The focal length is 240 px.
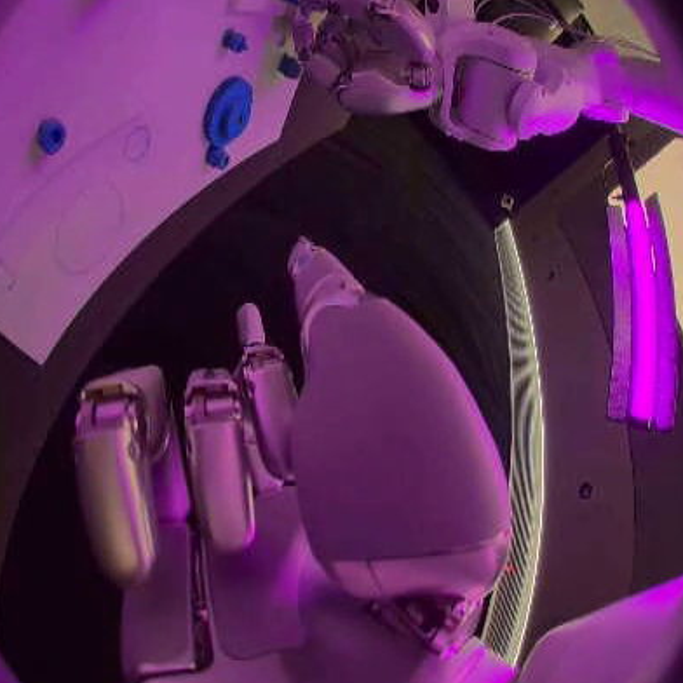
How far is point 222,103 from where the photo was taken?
0.496 feet

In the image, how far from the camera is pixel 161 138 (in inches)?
4.89

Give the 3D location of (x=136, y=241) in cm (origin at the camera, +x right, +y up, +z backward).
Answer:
(-19.6, 8.0, -16.4)

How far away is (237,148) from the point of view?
24.1 centimetres

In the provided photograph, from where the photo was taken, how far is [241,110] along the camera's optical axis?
17.4 centimetres

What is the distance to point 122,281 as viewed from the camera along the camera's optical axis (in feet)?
0.58

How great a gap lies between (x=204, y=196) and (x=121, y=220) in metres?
0.14

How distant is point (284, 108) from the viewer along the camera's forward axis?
0.893 ft

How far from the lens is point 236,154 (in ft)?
0.81

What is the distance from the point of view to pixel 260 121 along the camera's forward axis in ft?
0.80

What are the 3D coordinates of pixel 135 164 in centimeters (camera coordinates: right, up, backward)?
(-15.4, 11.1, -11.4)

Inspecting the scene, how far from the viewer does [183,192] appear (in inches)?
7.71

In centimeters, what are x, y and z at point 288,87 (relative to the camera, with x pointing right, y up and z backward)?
(-6.5, 27.8, -24.2)
